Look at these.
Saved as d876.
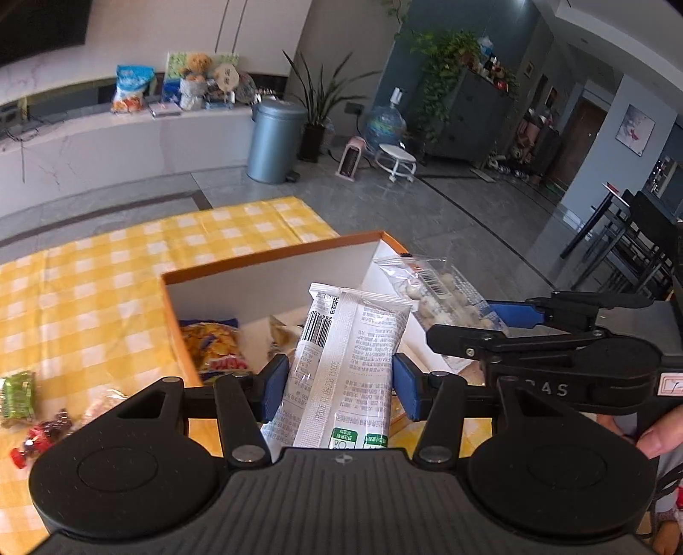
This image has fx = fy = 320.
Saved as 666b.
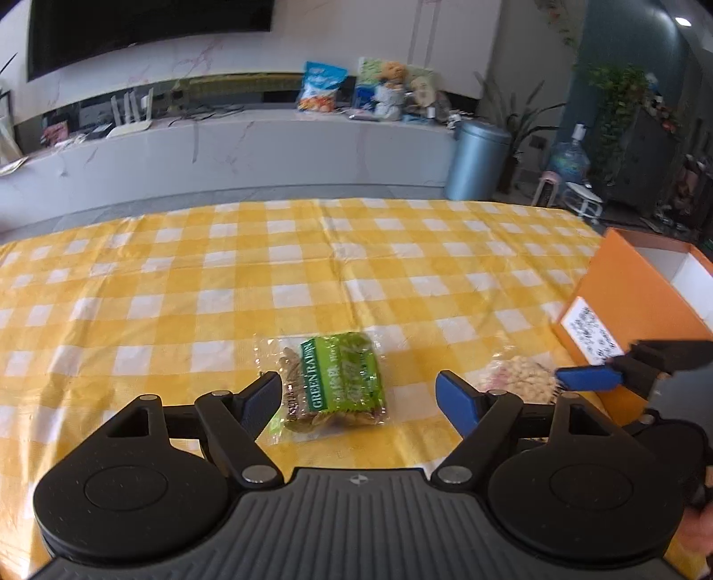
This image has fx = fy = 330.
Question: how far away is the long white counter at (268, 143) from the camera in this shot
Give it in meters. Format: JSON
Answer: {"value_m": 1.19}

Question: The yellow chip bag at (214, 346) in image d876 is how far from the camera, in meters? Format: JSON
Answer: {"value_m": 0.27}

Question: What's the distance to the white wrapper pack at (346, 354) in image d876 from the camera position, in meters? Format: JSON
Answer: {"value_m": 0.14}

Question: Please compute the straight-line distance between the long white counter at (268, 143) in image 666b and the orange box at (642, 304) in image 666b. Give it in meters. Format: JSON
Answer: {"value_m": 1.31}

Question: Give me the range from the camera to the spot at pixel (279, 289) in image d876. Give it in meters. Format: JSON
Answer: {"value_m": 0.36}

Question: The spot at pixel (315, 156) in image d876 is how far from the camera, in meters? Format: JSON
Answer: {"value_m": 1.80}

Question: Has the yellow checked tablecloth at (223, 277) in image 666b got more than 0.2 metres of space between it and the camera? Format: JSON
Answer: {"value": true}

